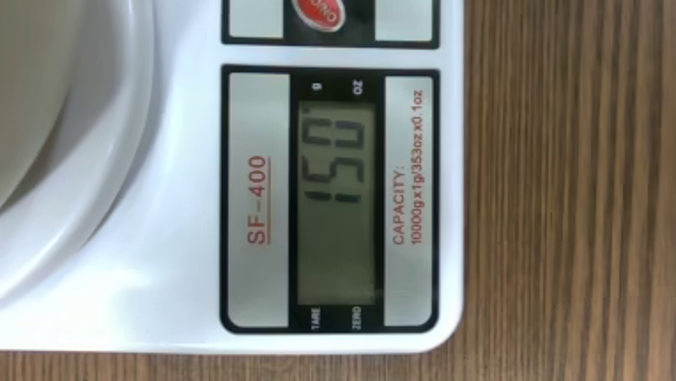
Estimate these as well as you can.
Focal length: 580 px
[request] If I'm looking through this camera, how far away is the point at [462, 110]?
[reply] 152 mm from the camera.
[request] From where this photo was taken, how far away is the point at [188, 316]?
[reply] I'd estimate 147 mm.
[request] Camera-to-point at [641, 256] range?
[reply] Its depth is about 158 mm.
